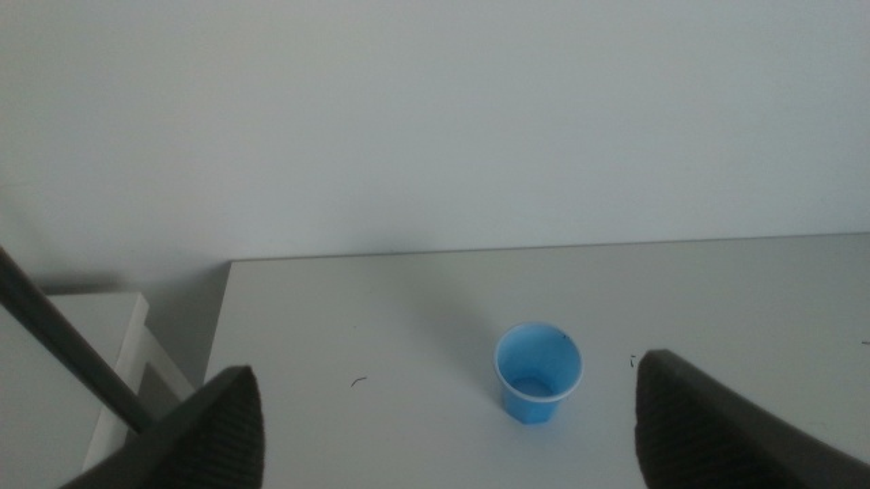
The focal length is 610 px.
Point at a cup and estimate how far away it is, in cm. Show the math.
Pixel: (537, 372)
Opposite edges: (537, 323), (537, 424)
Span in the image = 424 - 323 = 101 px
True span ~ 9.0 cm
Depth = focal length * true span / span in the image = 610 * 9.0 / 101 = 54.4 cm
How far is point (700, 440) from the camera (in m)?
0.094
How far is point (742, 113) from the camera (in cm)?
52.4
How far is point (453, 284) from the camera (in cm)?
64.2
